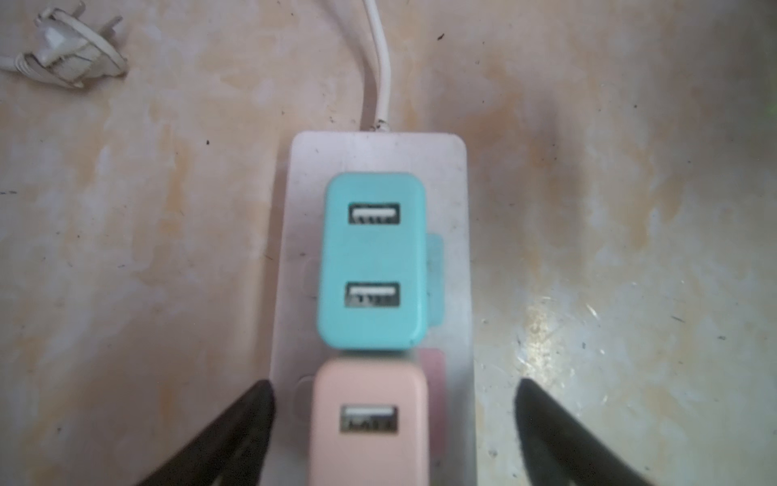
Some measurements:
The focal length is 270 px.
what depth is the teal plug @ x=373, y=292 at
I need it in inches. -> Roughly 2.5in from the viewpoint.
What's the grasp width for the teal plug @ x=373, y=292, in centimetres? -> Approximately 2.5cm.
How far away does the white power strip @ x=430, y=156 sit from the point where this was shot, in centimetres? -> 11.8cm from the camera.
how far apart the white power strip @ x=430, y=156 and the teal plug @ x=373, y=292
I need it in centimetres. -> Best guess: 7.4cm.
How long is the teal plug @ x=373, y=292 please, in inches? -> I'd guess 1.5in.
